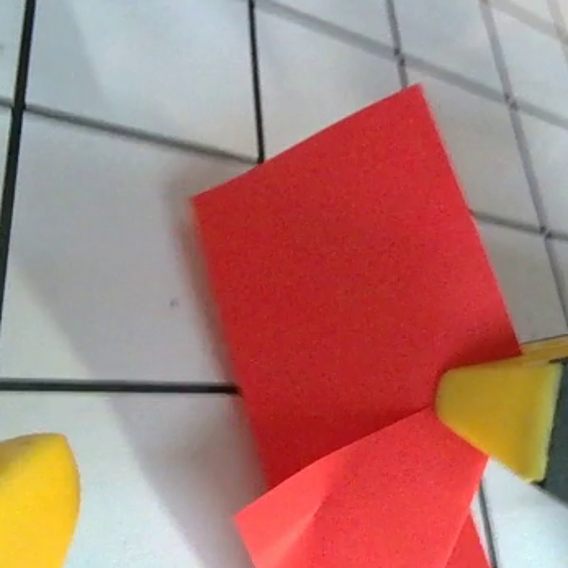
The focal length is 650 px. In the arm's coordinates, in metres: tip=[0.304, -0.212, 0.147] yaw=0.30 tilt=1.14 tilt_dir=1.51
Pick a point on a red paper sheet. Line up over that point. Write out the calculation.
Red paper sheet: pixel (356, 290)
Where the gripper would land: (80, 547)
Gap right in the image ≈ 0.052 m
Gap up in the image ≈ 0.073 m
Image right, in the arm's axes = (cos(yaw), sin(yaw)) = (cos(0.30), sin(0.30)) = (0.955, 0.296)
Image up, in the arm's axes = (-sin(yaw), cos(yaw)) = (-0.296, 0.955)
Move = gap right · image right + gap up · image up = 0.052 · (0.955, 0.296) + 0.073 · (-0.296, 0.955) = (0.028, 0.085) m
Goal = tip + move = (0.304, -0.212) + (0.028, 0.085) = (0.332, -0.127) m
Length of the move = √(0.028² + 0.085²) = 0.089 m
Already lined up (within 0.02 m)? 0.089 ≥ 0.02, so no
